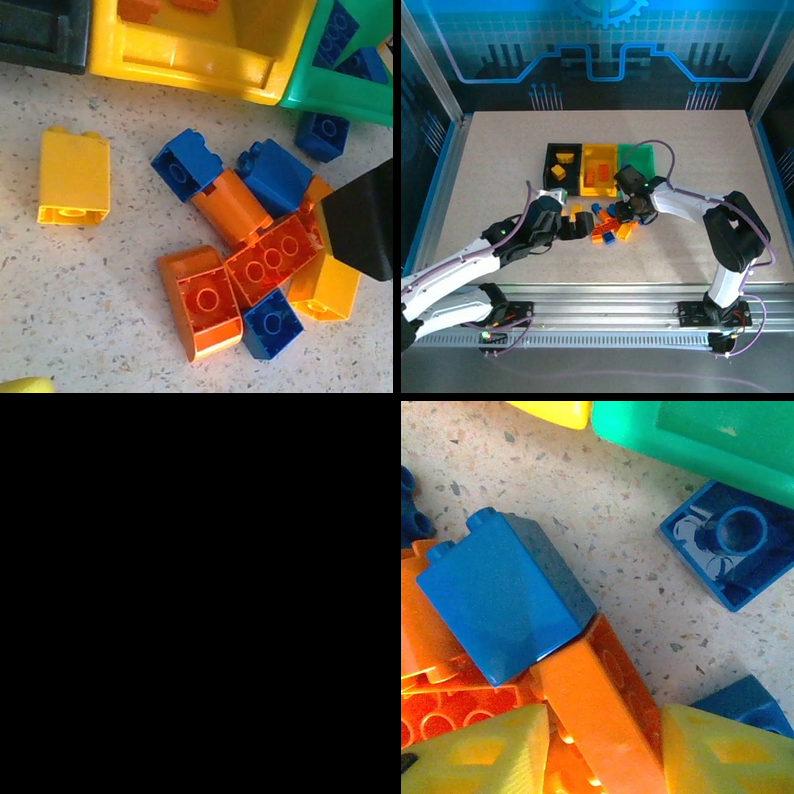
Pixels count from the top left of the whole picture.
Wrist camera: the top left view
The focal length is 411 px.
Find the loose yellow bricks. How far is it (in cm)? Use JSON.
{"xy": [75, 177], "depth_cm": 19.6}
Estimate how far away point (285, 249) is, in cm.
26.6
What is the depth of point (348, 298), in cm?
26.8
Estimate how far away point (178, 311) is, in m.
0.228
